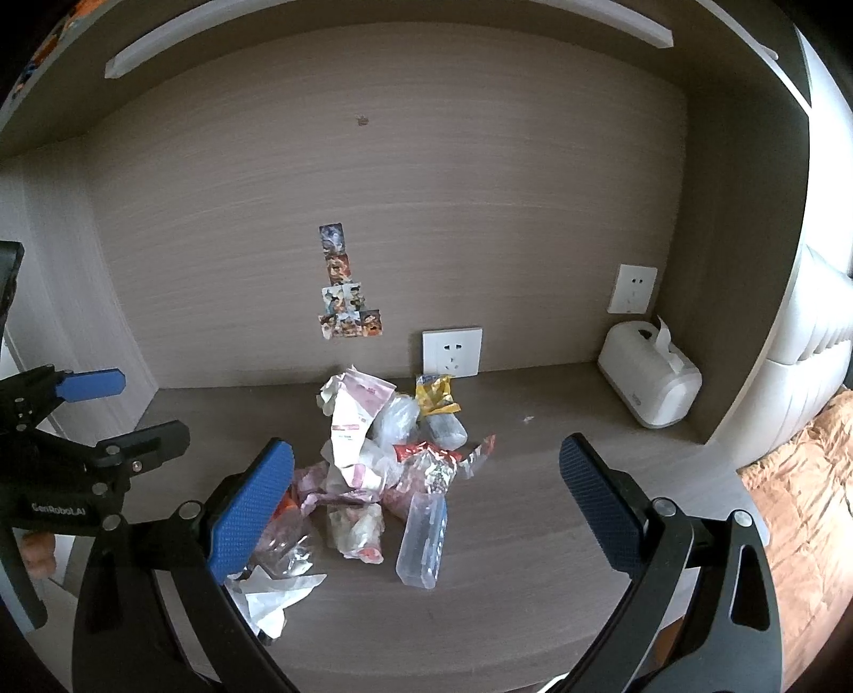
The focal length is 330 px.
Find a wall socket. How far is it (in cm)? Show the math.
Location: (452, 351)
Edge pixels: (422, 353), (480, 352)
Apparent size = √((480 − 422)² + (353 − 352)²) = 58 px
Physical size ≈ 8.6 cm
Depth = focal length × physical size / apparent size = 330 × 8.6 / 58 = 48.9 cm
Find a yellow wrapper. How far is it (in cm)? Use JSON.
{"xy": [435, 394], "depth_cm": 45.2}
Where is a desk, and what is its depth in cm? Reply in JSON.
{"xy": [533, 586], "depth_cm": 24.4}
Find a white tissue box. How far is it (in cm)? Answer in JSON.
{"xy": [650, 381], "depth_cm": 37.7}
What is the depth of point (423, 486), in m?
0.324
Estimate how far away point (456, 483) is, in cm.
35.2
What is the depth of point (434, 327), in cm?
45.9
